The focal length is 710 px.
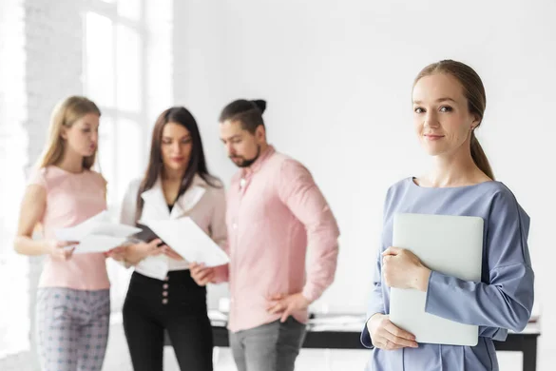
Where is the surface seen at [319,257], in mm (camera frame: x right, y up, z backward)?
(155, -266, -2652)

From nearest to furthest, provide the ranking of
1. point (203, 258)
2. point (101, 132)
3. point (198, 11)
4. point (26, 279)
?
point (203, 258), point (26, 279), point (101, 132), point (198, 11)

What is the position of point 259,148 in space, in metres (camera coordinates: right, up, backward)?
(-0.07, 0.14, -2.72)

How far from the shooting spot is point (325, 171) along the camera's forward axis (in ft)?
22.3

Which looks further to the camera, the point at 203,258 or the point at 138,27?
the point at 138,27

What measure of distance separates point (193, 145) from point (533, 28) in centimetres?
455

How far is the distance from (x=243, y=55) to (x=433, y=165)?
18.2 ft

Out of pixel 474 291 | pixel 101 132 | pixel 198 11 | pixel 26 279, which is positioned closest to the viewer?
pixel 474 291

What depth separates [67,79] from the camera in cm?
456

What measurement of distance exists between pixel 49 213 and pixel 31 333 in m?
1.33

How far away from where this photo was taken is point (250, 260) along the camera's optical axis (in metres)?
2.66

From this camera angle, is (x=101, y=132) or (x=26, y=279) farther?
(x=101, y=132)

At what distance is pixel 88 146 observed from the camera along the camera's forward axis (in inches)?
121

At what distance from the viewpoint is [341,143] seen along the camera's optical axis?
6.76m

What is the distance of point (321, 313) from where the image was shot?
4722 mm

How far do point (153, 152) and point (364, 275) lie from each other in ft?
13.6

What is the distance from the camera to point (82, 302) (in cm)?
300

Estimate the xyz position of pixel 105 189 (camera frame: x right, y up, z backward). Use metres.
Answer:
(-0.80, -0.02, -3.29)

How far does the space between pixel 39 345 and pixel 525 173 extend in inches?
187

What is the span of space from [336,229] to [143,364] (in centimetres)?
92

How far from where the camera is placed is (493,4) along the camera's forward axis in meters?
6.48

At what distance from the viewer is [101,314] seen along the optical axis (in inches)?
121

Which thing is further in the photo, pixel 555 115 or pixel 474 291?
pixel 555 115
